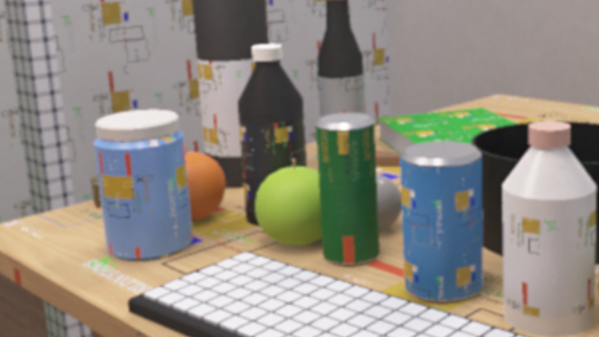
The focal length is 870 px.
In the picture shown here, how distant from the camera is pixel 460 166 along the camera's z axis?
2.199 ft

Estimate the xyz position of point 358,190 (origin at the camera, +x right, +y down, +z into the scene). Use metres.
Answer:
(0.053, 0.019, 0.772)

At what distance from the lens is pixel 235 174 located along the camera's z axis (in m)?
1.057

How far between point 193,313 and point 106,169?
0.204 meters

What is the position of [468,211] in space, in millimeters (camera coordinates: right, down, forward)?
(134, 34, 683)

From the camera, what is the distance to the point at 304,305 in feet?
2.231

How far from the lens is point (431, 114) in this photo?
1257 mm

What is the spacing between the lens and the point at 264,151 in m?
0.893

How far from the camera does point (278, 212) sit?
82.1 cm

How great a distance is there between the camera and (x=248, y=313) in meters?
0.674

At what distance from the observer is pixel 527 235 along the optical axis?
2.043 ft

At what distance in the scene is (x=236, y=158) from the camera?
1051 millimetres

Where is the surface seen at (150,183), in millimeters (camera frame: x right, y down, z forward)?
(-138, 14, 820)
